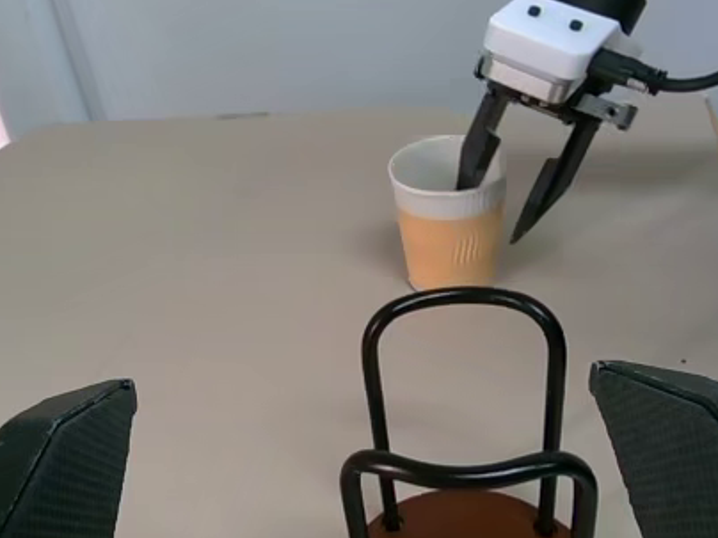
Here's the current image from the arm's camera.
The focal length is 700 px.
**Question:** When you look at this photo, can you tell me which of the two, pixel [59, 503] or pixel [400, 183], is positioned farther away from the camera that took it? Tell me briefly.
**Answer:** Pixel [400, 183], I'd say.

**Question:** Would pixel [134, 347] be more than 700 millimetres from the camera in this shot? True or false?
**Answer:** false

**Question:** Camera distance of pixel [50, 79]? Roughly is fine. Tell me briefly.
**Answer:** The depth is 958 millimetres.

**Question:** How far is pixel [59, 503] to pixel [423, 212]? Roughly is fine. Tell me briefly.
**Answer:** Estimated: 355 millimetres.

**Question:** camera to pixel [107, 419] distance pls
Roughly is fine. Tell me briefly.
**Answer:** About 89 millimetres.

